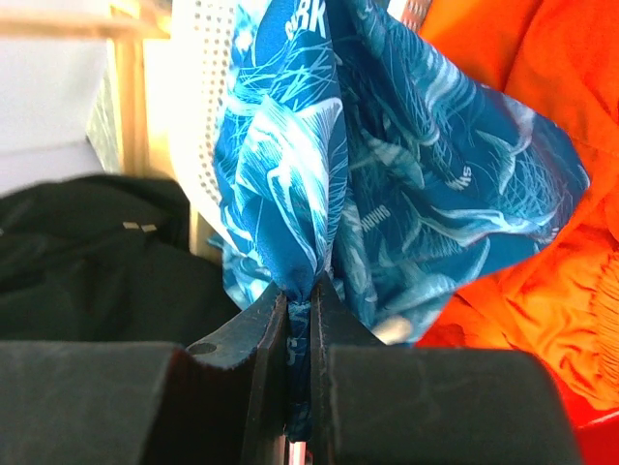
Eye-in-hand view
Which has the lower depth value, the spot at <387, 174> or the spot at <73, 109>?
The spot at <387, 174>
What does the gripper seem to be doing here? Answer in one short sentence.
It is gripping a piece of blue patterned fabric, apparently to handle or move it.
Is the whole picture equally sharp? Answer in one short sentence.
No, the fabric near the jaws is fairly sharp, while the left side of the background looks blurry.
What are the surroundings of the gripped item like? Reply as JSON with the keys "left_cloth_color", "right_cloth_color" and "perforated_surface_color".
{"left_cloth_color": "black", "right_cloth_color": "orange", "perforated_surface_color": "white"}
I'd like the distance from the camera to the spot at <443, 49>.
~221 mm
